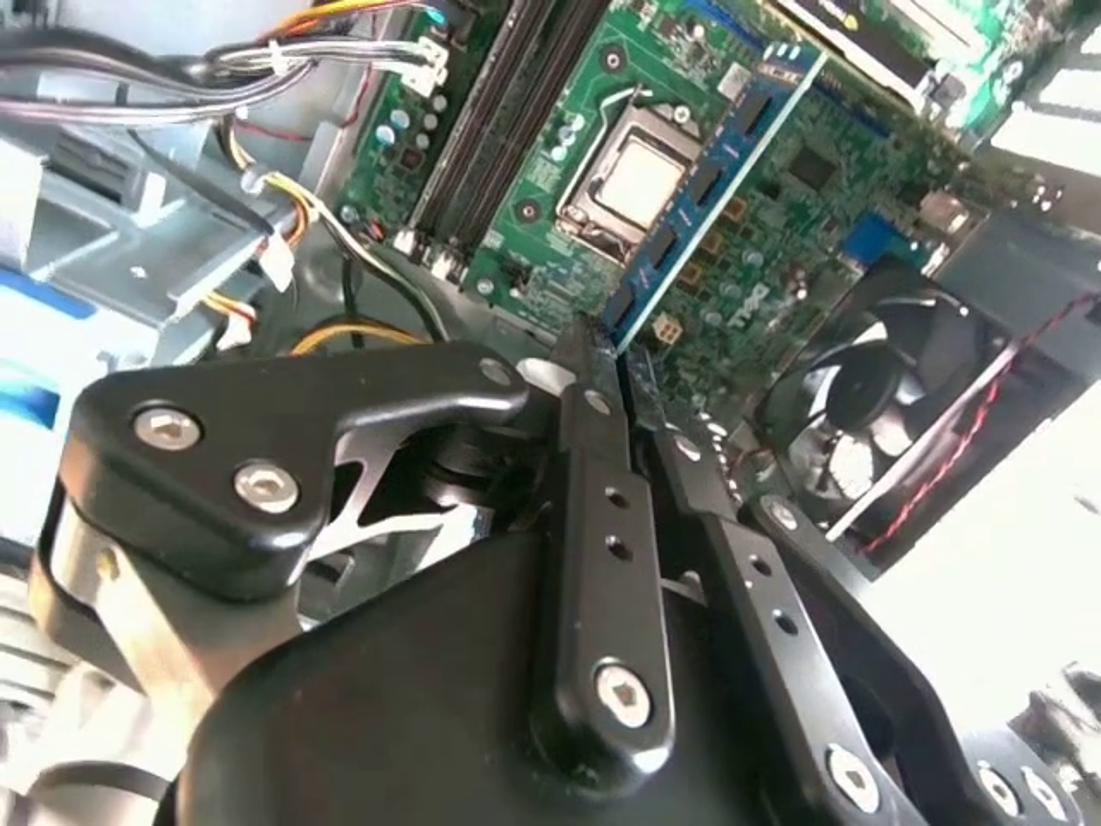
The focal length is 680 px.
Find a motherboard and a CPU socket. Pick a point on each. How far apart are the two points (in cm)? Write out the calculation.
Motherboard: pixel (785, 172), depth ≈ 31.6 cm
CPU socket: pixel (621, 190), depth ≈ 31.4 cm
Difference across the image ≈ 7.7 cm
Depth difference = 31.6 − 31.4 = 0.2 cm
Straight-line distance = √(difference across the image² + depth difference²) = √(7.7² + 0.2²) = 7.7 cm
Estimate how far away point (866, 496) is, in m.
0.234
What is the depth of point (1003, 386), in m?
0.214
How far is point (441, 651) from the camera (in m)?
0.070
